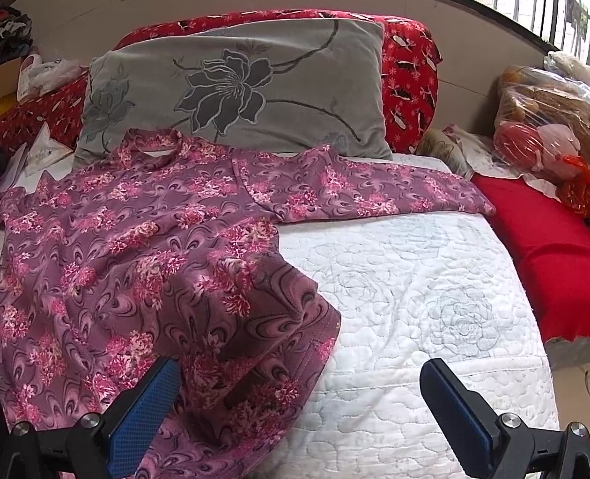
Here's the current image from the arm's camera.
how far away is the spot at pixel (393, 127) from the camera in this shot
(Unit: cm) 56.8 centimeters
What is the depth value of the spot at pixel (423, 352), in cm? 21.4 centimeters
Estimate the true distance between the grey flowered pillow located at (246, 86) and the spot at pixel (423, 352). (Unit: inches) 18.2 inches
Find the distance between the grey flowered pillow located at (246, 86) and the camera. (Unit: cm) 43.7 centimeters
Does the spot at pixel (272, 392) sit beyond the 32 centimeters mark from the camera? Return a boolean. false
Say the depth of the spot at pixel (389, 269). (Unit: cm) 28.3 centimeters
